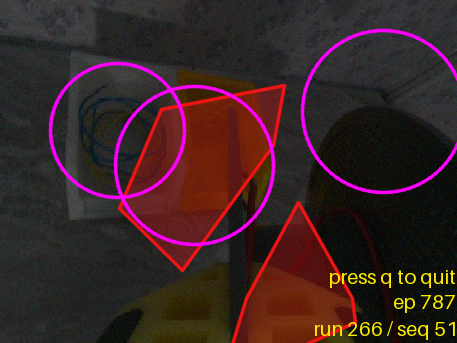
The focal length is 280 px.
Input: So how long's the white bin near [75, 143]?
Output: 18.5 centimetres
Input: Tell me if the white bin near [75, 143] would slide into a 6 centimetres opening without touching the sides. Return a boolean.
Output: false
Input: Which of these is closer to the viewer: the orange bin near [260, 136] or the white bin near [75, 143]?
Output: the white bin
